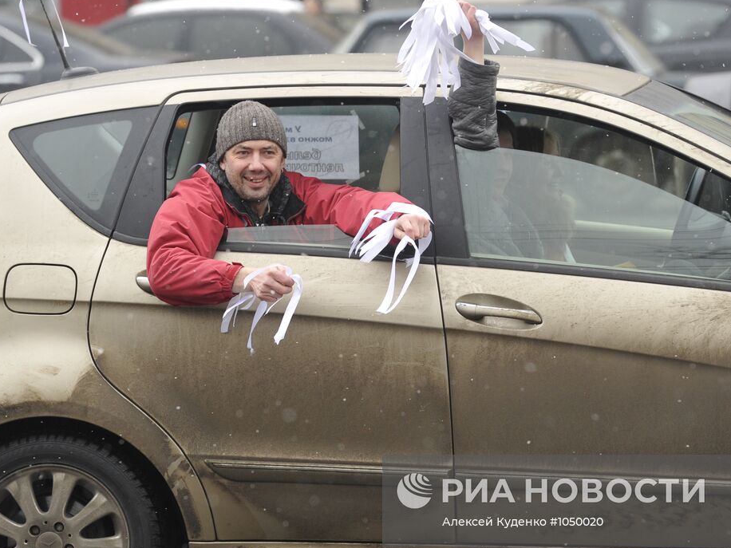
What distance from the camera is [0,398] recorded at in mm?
8601

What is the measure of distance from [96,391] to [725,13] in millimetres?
21491

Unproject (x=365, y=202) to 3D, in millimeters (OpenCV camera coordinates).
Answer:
(1, -202, 8710)

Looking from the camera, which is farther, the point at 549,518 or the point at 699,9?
the point at 699,9

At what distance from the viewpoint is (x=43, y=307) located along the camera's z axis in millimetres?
8623

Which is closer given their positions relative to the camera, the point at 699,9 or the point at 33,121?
the point at 33,121

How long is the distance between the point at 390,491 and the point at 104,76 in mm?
1821

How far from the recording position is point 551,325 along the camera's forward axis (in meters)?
8.29

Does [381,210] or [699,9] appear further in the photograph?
[699,9]

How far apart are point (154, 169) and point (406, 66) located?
790 millimetres

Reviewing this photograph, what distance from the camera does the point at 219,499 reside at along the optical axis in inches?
338

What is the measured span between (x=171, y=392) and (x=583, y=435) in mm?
1144

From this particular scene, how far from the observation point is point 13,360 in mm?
8616

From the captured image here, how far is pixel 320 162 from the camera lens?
9367 mm

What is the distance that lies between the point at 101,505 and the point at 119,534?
0.11 metres

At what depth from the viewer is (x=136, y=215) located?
8.74 metres

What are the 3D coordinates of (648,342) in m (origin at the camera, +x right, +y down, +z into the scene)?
(0.75, 0.18, 8.24)

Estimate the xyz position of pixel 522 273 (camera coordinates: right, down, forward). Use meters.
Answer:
(0.43, 0.00, 8.41)

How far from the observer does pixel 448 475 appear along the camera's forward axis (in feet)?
27.5

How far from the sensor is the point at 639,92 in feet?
29.6

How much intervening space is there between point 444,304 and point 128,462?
106 centimetres
